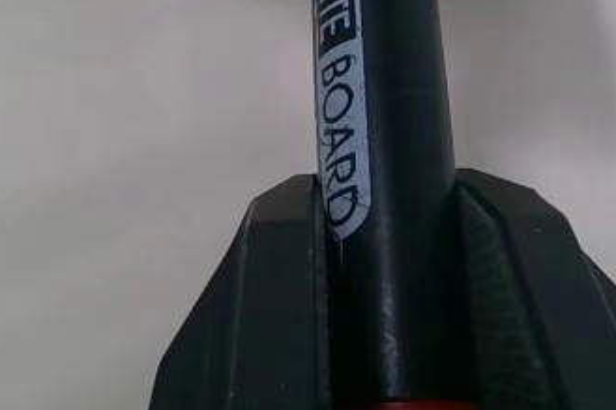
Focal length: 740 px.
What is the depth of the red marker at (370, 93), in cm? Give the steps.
Physical size ≈ 1.7 cm
Endpoints: (315, 97), (445, 89)
Size in the image = √((445 - 315)² + (97 - 89)²) = 130 px
Distance from the camera = focal length × physical size / size in the image = 740 × 1.7 / 130 = 9.7 cm
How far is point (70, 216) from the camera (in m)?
0.146
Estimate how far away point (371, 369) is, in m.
0.078
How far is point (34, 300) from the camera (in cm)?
13.2
